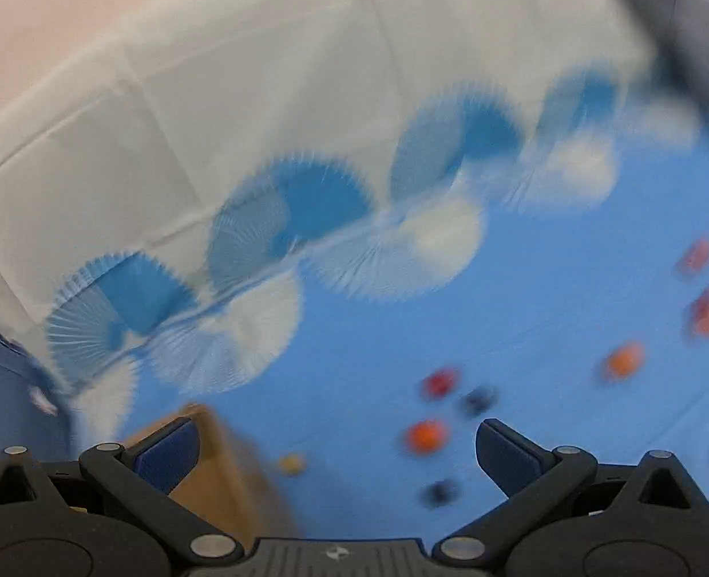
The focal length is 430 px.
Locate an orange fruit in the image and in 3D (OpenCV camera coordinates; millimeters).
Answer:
(425, 436), at (78, 161, 440)

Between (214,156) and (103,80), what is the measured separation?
0.605 feet

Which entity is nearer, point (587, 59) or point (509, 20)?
point (509, 20)

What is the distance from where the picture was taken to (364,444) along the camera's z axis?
46.0cm

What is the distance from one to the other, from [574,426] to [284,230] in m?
0.462

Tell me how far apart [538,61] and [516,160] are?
0.180m

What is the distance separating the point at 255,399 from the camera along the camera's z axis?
531 millimetres

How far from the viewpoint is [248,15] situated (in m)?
0.436

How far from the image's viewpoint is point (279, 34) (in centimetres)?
46.2

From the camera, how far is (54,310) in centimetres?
51.6

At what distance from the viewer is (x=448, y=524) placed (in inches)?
15.05

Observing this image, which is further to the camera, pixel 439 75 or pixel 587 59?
pixel 587 59

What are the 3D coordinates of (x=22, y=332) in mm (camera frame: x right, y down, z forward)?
(-510, 57, 505)

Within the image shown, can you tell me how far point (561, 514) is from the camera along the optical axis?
0.069m

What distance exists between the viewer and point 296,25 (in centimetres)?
46.2

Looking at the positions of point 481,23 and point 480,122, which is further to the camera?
point 480,122

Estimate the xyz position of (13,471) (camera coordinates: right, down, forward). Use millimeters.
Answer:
(-78, 40, 67)

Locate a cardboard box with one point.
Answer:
(216, 469)

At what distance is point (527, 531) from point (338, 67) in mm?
562
